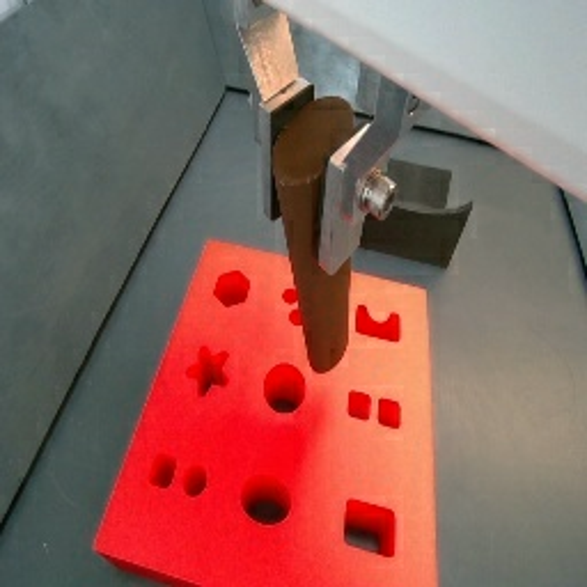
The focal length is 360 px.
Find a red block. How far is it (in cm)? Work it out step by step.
Pixel: (246, 466)
Edges: (143, 415), (429, 415)
Size in the image = 429 - 143 = 286 px
True size ≈ 23.0 cm
Depth = focal length · true size / size in the image = 360 · 23.0 / 286 = 29.0 cm
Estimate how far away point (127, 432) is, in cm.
32.7
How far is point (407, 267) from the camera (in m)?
0.438
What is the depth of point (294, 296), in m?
0.353
